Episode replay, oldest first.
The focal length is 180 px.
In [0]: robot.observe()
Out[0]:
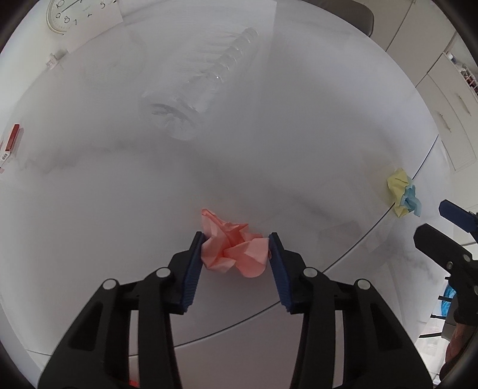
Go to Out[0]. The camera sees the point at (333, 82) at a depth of 17.1 cm.
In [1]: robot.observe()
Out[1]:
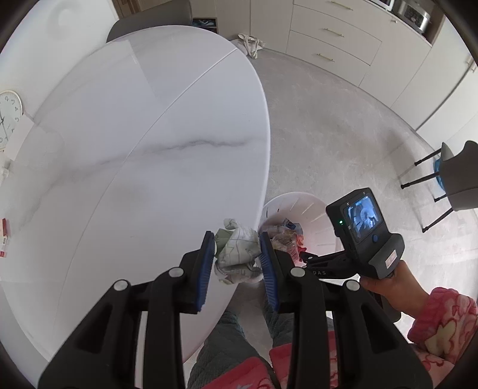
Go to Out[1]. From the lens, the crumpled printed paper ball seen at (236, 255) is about 11.8 cm away.
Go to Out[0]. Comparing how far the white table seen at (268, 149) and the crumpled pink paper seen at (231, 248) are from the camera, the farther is the white table.
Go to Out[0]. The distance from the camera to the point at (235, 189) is 13.2 cm.
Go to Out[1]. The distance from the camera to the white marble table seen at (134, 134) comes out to 28.3 cm.
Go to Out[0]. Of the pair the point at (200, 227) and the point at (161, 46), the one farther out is the point at (161, 46).
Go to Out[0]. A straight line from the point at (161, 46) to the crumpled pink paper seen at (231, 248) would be 28.2 cm long.
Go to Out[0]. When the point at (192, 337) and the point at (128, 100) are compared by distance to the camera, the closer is the point at (192, 337).
